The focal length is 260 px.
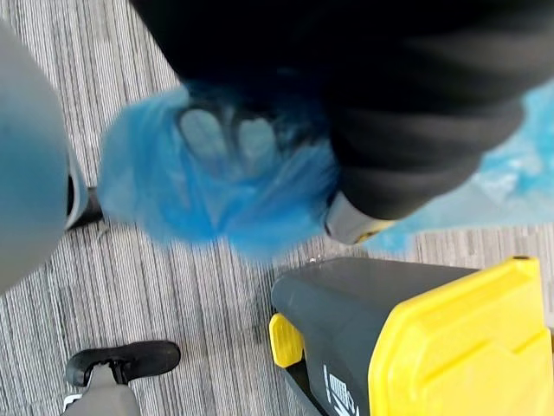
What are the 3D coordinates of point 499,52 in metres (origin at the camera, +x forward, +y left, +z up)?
(0.042, -0.034, 0.026)

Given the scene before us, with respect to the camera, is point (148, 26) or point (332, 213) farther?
point (332, 213)

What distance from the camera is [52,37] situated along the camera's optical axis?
0.481 m

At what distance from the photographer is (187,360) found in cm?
56.7

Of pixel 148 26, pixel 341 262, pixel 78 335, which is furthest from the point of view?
pixel 341 262

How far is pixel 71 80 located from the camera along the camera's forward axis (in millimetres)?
492

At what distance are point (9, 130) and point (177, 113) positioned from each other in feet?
0.338

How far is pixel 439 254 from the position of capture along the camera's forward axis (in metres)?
0.888

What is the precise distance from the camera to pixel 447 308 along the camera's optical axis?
0.954 ft

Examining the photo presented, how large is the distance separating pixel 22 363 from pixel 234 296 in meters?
0.386

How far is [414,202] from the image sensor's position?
72 mm

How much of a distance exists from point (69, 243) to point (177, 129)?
1.801 ft

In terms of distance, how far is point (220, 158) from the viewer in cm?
9.2

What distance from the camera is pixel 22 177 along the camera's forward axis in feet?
0.445

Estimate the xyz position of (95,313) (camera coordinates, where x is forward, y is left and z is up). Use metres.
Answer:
(0.502, 0.364, -0.187)

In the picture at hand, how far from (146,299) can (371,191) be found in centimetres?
58.5

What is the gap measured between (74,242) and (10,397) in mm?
285

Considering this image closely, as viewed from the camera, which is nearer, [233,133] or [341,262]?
[233,133]

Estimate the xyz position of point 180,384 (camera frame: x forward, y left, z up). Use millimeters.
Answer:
(560, 225, -360)

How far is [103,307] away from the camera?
0.508 meters

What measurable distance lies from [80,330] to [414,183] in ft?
2.091

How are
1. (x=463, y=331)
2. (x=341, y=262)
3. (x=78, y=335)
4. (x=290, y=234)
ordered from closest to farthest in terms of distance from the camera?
(x=290, y=234) → (x=463, y=331) → (x=78, y=335) → (x=341, y=262)

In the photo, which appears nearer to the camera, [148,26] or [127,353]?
[148,26]
